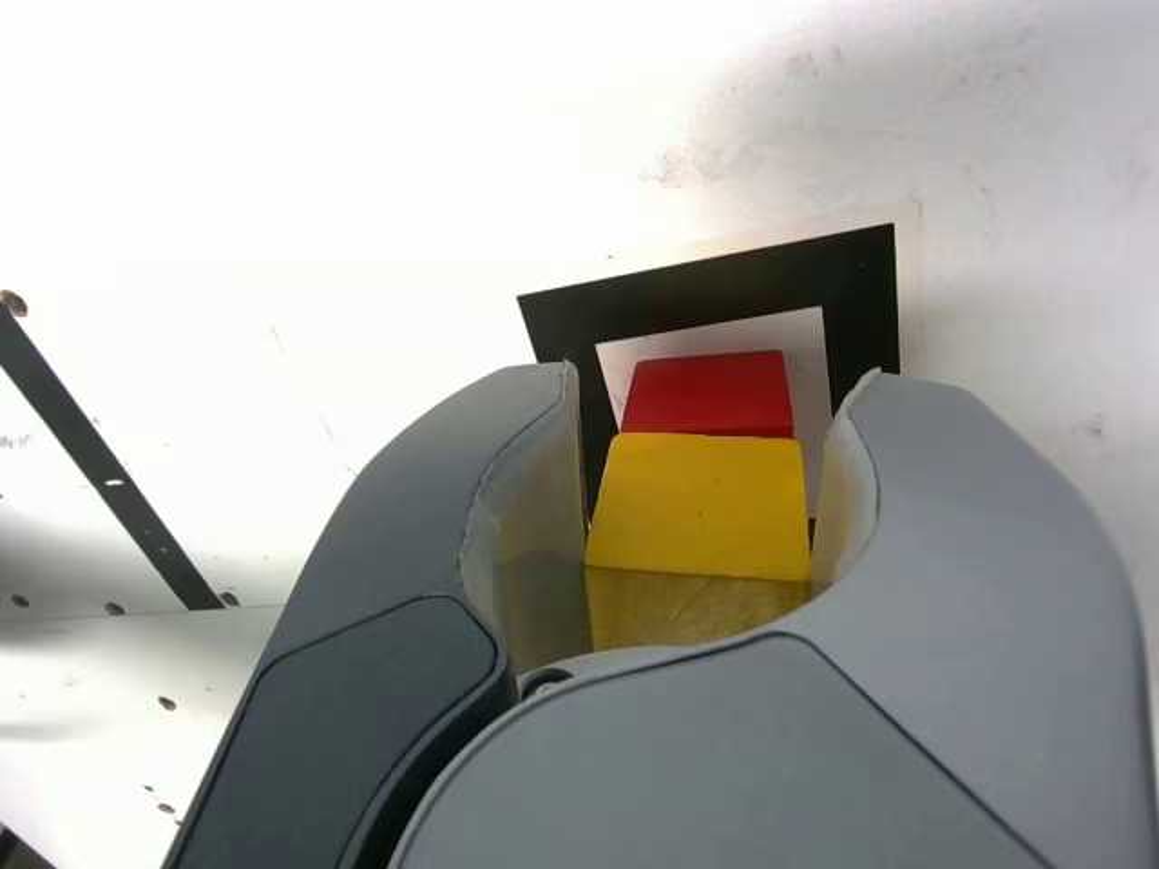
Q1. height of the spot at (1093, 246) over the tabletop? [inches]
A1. about 0.0 in

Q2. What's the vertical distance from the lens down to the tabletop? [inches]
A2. about 7.1 in

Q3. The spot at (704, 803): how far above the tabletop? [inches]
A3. about 5.9 in

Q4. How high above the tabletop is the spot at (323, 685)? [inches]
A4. about 5.5 in

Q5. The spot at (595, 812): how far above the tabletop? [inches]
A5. about 6.0 in

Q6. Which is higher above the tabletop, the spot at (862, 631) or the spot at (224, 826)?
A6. the spot at (224, 826)

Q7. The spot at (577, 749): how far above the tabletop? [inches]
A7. about 5.8 in

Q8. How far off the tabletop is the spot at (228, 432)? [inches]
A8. about 0.0 in

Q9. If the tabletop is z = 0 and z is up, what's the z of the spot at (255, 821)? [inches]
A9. about 6.1 in

